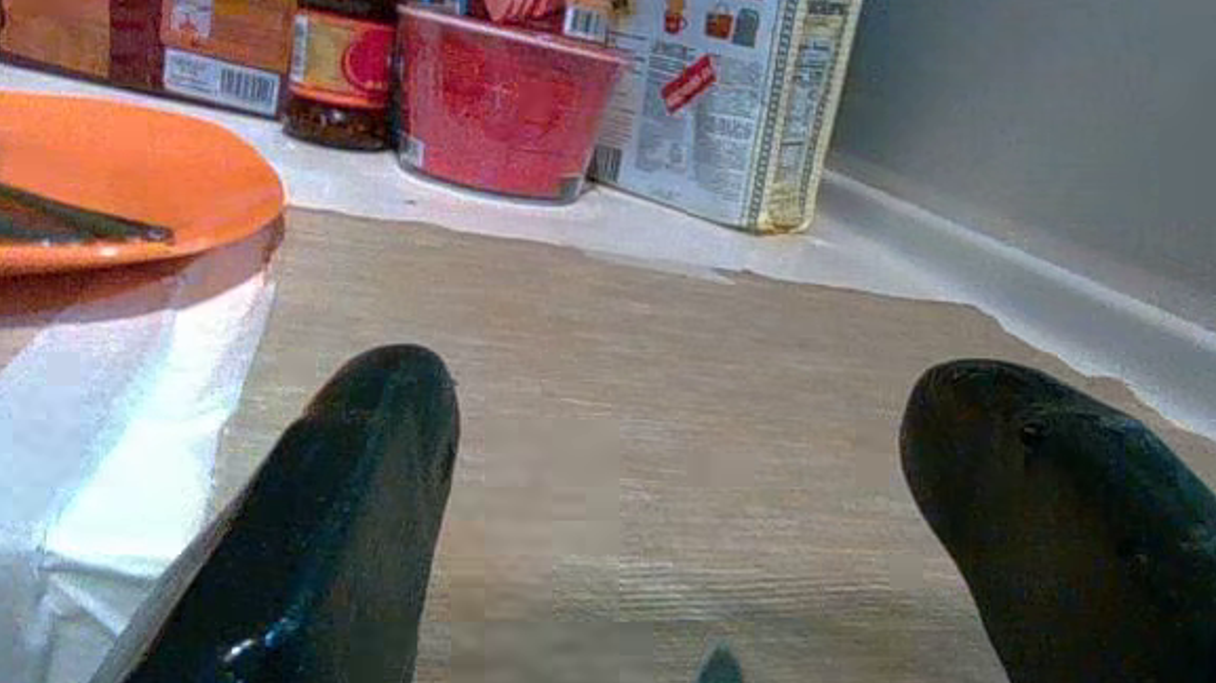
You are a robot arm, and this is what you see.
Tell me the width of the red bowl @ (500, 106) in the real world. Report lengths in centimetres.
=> Approximately 11.1 centimeters
